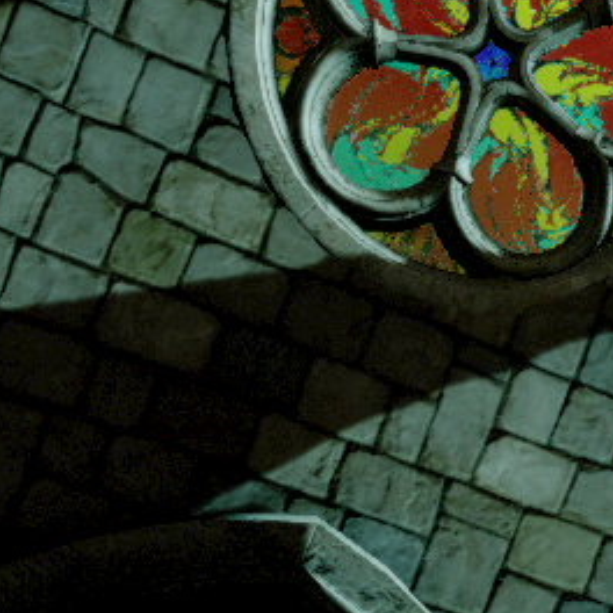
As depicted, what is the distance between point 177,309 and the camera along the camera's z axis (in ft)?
14.1

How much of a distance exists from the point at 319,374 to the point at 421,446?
0.72 meters

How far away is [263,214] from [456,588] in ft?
7.97

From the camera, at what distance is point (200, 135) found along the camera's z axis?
4373mm

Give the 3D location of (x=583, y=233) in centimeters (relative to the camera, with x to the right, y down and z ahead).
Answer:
(170, -43, 439)

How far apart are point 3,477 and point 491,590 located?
111 inches

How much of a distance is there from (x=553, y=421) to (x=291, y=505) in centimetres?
162

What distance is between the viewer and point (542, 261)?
4.39 meters

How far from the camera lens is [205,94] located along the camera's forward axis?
14.4 feet

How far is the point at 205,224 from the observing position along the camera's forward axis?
14.2ft

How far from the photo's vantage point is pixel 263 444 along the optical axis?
4.24 m

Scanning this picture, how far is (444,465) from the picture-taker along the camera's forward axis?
4201 millimetres

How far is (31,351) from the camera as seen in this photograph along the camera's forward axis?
4286 millimetres

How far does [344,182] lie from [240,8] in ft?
3.50

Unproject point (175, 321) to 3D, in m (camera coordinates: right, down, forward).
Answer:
(-0.69, 0.12, 4.29)

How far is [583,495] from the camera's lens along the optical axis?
4.18m

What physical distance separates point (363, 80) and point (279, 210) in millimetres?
6638

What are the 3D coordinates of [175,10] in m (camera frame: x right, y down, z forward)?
(-0.66, -1.56, 4.41)
